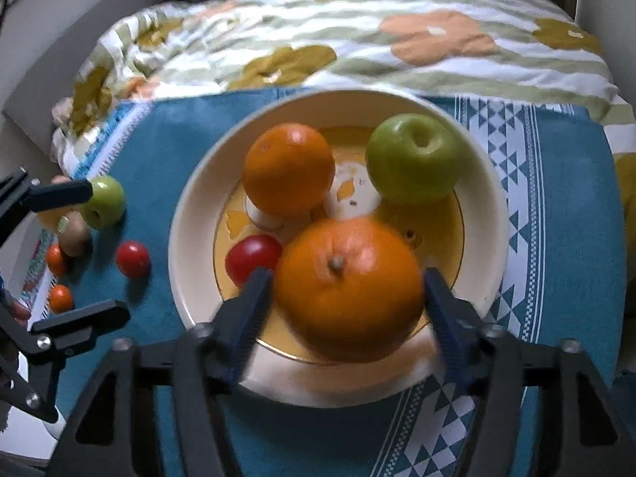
Q: Please compare the plate and the orange and say which is nearer to the camera.
A: the orange
Q: How broad is the green apple, in centimeters?
A: 5.3 centimetres
Q: Depth reading at the red tomato, in centimeters?
A: 15.1 centimetres
